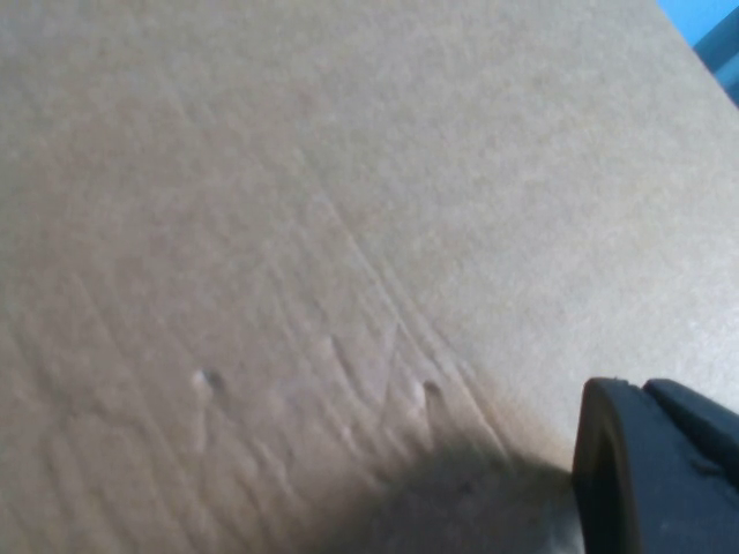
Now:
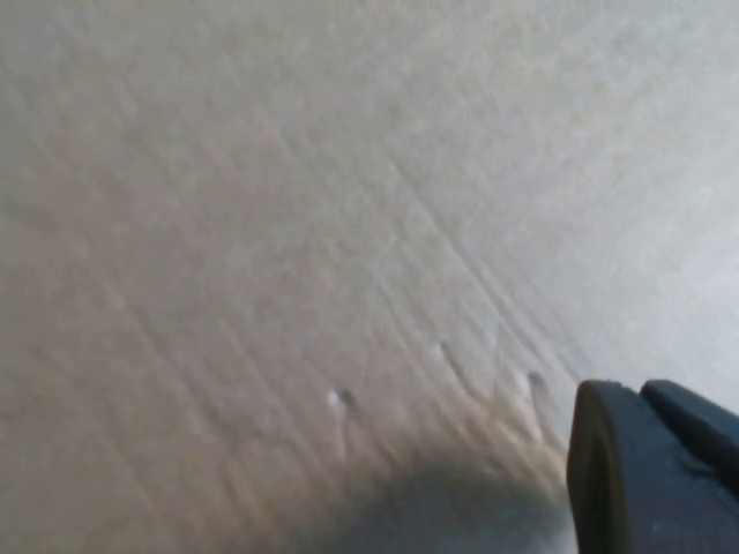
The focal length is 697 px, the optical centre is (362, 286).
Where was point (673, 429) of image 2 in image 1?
on the gripper
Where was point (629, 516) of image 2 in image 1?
on the gripper
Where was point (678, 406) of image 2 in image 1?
on the gripper
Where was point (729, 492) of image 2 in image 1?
on the gripper
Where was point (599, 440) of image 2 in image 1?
on the gripper
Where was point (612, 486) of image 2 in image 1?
on the gripper
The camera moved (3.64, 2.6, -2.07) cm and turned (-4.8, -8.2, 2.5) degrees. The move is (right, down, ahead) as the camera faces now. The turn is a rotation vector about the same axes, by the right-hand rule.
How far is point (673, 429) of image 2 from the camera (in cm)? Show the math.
Match in image 1: it moves with the camera, so can't triangulate
Depth ≈ 9.9 cm
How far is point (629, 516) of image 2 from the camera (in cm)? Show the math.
Match in image 1: it moves with the camera, so can't triangulate
Depth ≈ 7.8 cm
